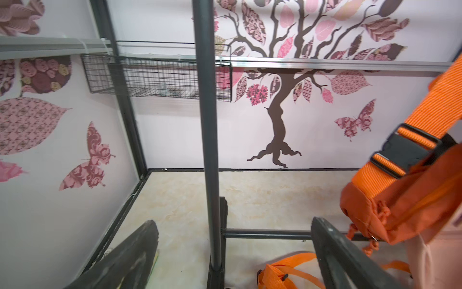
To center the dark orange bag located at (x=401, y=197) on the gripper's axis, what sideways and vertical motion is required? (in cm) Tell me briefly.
Move 26.1 centimetres right and 10.0 centimetres down.
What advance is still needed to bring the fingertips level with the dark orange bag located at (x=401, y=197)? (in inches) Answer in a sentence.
Measured along the approach axis, the fingertips are short of the dark orange bag located at (x=401, y=197) by 4.8 inches.
